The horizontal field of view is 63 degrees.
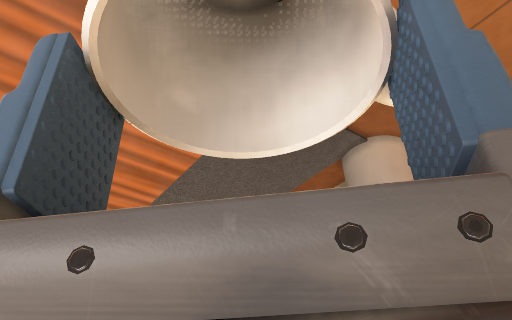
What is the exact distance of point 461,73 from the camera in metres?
0.086

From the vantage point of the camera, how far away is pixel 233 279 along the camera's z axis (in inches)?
2.46

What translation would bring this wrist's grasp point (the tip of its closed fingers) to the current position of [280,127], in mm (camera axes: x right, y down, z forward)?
(14, 18, 35)

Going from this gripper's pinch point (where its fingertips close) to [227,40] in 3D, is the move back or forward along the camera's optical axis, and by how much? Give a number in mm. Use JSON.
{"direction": "forward", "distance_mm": 64}

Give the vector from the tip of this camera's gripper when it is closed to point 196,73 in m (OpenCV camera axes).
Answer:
(-0.020, -0.005, 0.047)

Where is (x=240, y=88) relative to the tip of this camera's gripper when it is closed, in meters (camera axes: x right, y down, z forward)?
(-0.002, 0.000, 0.049)

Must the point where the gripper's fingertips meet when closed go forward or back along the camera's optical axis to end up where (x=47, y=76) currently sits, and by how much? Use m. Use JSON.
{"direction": "back", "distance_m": 0.020}

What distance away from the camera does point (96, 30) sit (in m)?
0.112

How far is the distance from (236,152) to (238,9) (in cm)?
8.4

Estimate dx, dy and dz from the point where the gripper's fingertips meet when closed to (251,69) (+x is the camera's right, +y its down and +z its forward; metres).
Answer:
(0.002, -0.009, 0.055)

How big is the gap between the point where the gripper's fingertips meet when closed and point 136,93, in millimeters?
41

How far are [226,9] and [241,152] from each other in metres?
0.084

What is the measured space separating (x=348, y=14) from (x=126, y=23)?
0.261ft

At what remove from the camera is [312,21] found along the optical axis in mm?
180

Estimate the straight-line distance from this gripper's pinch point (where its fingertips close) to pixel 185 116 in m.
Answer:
0.042

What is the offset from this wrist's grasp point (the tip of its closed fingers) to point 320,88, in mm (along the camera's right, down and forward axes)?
(29, 3, 33)

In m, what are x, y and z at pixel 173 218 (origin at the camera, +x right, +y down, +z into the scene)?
(-0.014, 0.010, 0.070)

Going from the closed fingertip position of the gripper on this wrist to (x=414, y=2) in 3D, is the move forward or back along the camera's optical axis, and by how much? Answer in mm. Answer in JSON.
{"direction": "back", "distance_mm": 26}

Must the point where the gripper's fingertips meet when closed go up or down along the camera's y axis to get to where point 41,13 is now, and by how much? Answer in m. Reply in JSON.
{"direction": "up", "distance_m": 0.078}

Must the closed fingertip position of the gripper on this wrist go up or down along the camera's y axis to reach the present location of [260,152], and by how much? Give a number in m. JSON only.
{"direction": "down", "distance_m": 0.028}
